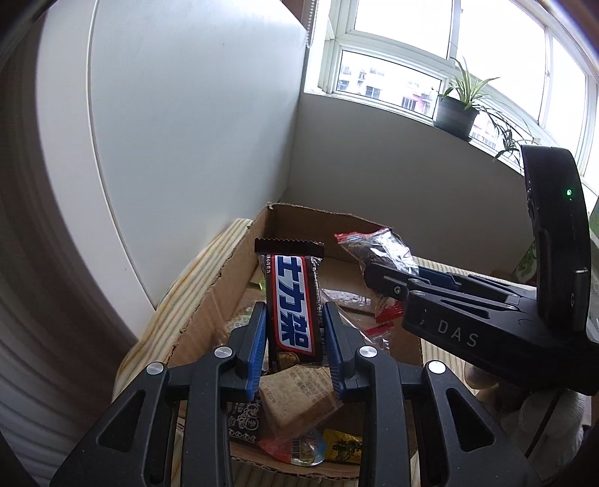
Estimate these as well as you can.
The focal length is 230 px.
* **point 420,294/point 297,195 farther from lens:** Point 297,195
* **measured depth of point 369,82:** 1.051 m
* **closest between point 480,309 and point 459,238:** Point 480,309
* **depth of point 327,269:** 0.286 m
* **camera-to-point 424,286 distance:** 0.102 m
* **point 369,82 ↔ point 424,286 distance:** 1.429 m
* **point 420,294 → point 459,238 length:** 0.831 m
